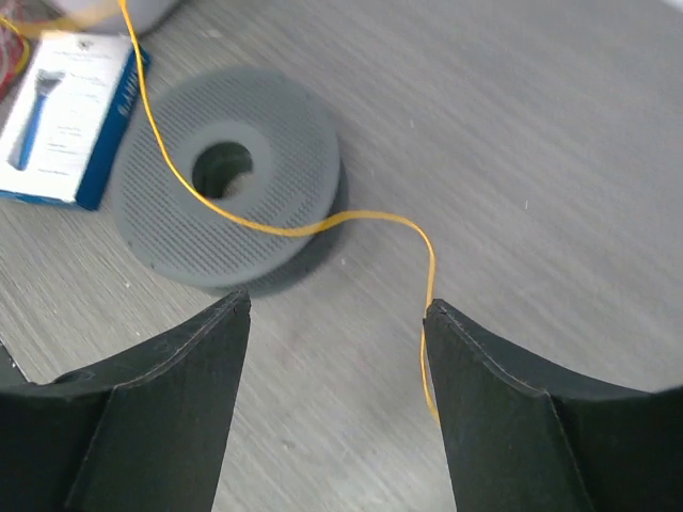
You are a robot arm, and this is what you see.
**In the left-right direction, how far is the dark grey perforated spool located at column 254, row 111 from the fingers? Answer in a sentence.**
For the fingers to line up with the dark grey perforated spool located at column 254, row 111, the hand should shift 2.9 inches to the left.

**After going 6.2 inches forward, am I still short of the dark grey perforated spool located at column 254, row 111?**
yes

